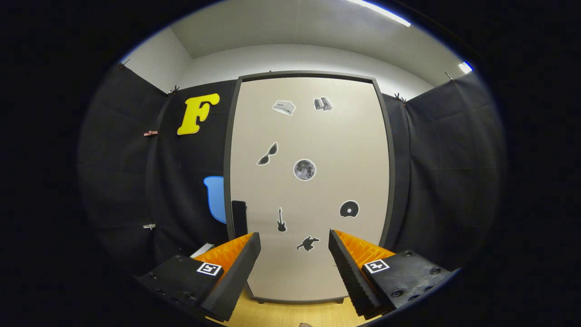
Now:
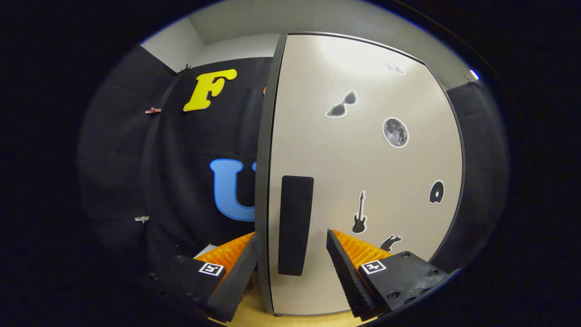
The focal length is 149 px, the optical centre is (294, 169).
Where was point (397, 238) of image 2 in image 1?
[315, 239]
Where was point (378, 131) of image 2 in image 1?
[290, 171]
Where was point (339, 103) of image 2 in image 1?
[265, 155]
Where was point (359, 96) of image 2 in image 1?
[279, 146]
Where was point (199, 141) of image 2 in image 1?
[193, 161]
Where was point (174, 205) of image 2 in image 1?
[177, 214]
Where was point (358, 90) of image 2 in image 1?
[279, 141]
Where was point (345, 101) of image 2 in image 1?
[269, 152]
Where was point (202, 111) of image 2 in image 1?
[193, 135]
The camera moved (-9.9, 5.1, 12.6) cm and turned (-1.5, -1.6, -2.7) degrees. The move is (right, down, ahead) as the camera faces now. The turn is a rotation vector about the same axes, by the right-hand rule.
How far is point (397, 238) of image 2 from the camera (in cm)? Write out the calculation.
Match in image 1: (315, 239)
Lens distortion: too large to triangulate
Depth by eye ≈ 14.8 cm
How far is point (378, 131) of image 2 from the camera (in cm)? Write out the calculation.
Match in image 1: (290, 171)
Lens distortion: too large to triangulate
Depth by eye ≈ 15.3 cm
